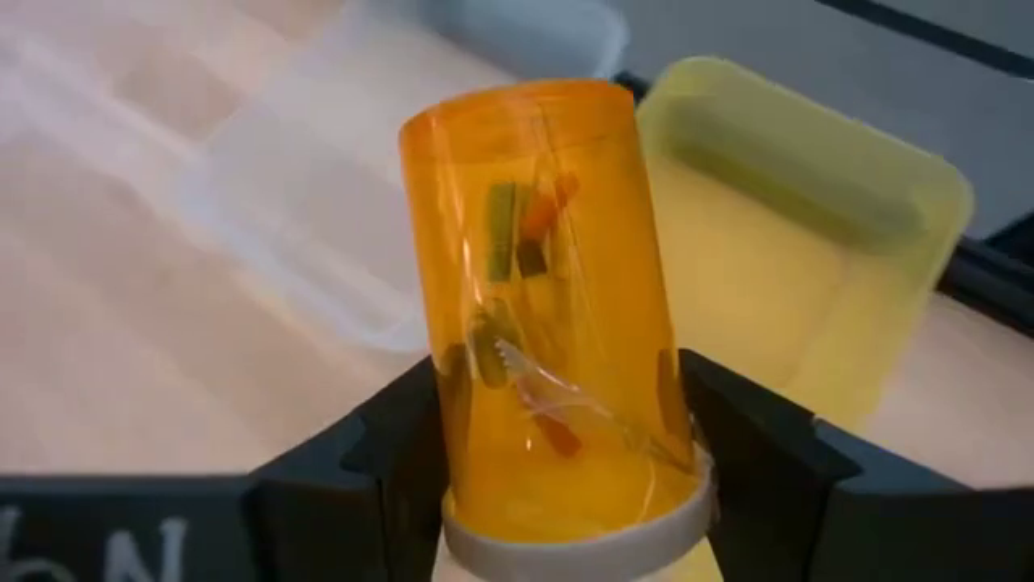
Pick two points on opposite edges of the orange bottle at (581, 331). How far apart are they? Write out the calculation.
Physical size ≈ 3.7 cm
Edge pixels: (431, 349), (668, 321)
Size in pixels = √((668 - 431)² + (349 - 321)²) = 239 px
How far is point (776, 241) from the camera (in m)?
0.258
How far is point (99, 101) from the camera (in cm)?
32.0
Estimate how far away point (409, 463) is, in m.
0.073
